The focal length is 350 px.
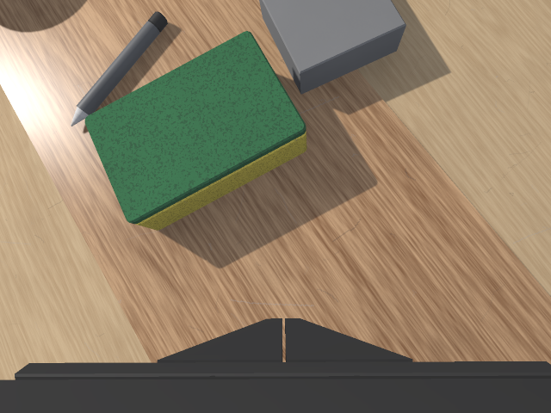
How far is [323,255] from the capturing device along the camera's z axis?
0.674 ft

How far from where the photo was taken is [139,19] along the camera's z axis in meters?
0.250

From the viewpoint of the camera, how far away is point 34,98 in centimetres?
24.6

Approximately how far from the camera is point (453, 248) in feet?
0.652

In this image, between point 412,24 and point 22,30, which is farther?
point 22,30

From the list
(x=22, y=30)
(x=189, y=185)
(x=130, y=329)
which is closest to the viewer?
(x=189, y=185)

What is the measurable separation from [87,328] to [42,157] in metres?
0.118

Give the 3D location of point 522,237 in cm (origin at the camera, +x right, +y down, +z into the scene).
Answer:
(13.9, 1.7, 19.8)

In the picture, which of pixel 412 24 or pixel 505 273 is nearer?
pixel 505 273

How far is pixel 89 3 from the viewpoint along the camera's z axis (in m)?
0.257

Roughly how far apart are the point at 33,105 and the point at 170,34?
10.8cm

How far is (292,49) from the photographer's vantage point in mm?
204

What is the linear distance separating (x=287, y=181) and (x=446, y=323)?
0.119 m

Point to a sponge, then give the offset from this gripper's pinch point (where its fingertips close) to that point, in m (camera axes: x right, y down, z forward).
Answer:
(196, 133), offset (-0.046, -0.087, 0.055)

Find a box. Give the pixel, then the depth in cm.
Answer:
[331,36], 20.3 cm

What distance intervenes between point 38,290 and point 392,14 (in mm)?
272

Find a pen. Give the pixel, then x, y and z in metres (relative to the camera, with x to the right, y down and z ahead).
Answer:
(120, 67), at (-0.103, -0.092, 0.233)

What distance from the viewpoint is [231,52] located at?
197mm

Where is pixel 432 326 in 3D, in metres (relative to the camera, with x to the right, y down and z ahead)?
(0.086, 0.066, 0.192)

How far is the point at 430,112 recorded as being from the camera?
217 mm
